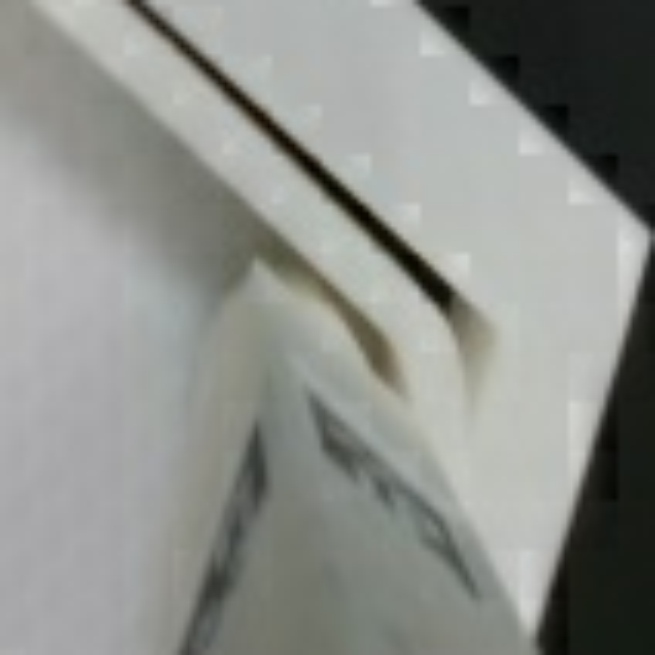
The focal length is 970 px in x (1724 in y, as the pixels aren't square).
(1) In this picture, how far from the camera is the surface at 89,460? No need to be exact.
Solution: The depth is 19cm.
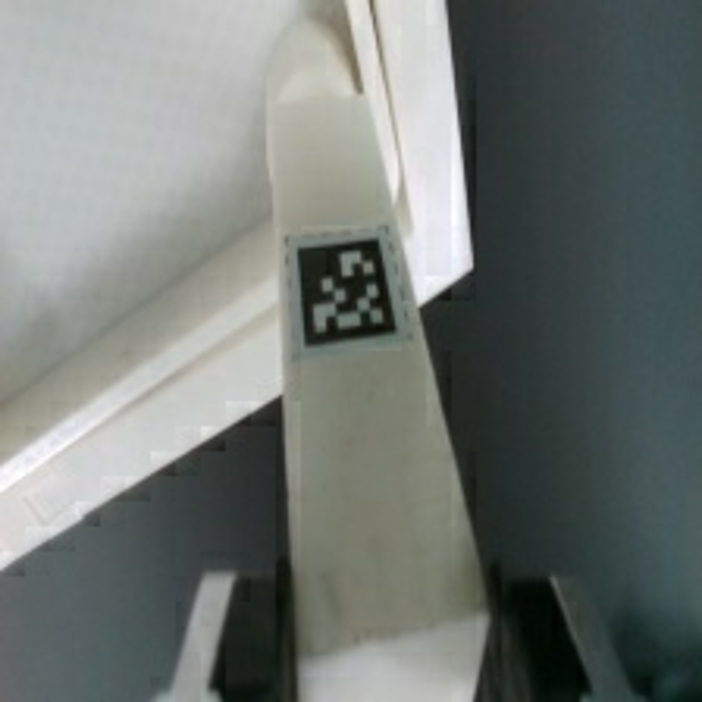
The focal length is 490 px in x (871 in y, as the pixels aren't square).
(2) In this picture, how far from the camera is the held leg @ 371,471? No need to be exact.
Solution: The depth is 8cm.
